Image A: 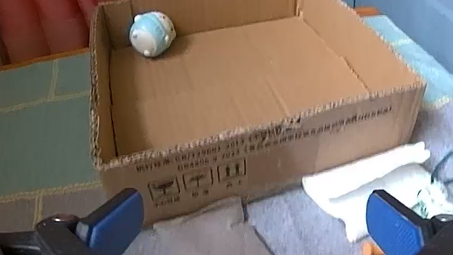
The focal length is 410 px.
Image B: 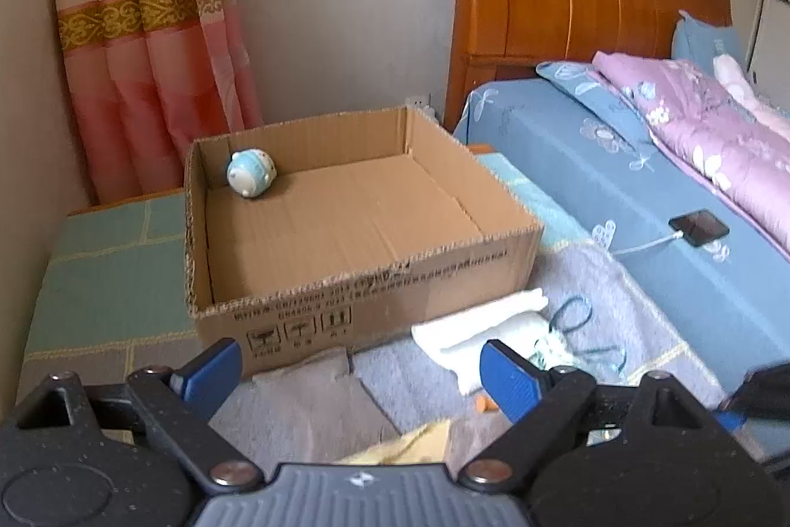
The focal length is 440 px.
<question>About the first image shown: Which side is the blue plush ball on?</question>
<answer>Left.</answer>
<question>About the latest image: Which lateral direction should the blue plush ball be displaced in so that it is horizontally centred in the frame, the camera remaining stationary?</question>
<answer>Right.</answer>
